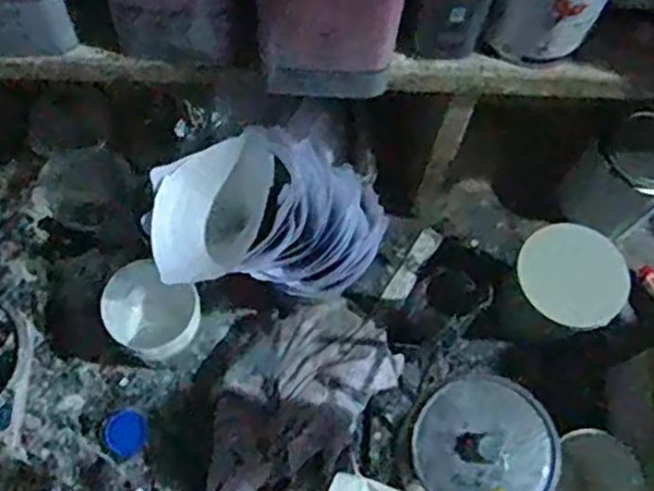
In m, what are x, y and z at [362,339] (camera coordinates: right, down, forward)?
(0.035, 0.095, 0.717)

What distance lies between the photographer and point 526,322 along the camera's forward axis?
0.818m

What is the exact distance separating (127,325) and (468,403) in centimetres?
39.4

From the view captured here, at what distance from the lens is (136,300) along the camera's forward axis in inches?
29.59

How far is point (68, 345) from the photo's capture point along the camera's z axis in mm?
771

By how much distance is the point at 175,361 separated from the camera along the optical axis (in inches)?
31.02

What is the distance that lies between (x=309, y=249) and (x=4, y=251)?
1.303ft

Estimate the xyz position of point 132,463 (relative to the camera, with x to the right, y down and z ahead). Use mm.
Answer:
(-209, 234, 740)

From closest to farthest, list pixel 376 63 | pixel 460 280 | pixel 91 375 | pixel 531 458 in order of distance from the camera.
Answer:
pixel 531 458 < pixel 376 63 < pixel 91 375 < pixel 460 280

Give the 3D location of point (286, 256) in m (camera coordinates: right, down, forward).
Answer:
(-0.039, 0.011, 0.665)

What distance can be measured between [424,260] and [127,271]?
1.173ft

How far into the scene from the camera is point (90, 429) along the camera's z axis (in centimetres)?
74.6

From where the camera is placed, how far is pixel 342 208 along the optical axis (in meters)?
0.670

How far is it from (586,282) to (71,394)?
55.2 cm

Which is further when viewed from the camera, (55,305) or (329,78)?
(55,305)

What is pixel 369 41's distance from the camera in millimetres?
565

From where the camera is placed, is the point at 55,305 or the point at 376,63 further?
the point at 55,305

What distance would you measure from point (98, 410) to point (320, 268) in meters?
0.299

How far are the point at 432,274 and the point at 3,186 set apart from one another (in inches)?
21.21

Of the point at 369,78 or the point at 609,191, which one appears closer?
the point at 369,78

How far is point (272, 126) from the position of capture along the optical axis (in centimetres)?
67.3

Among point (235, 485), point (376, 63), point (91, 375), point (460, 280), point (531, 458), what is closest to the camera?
point (531, 458)

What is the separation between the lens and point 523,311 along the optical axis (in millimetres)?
824
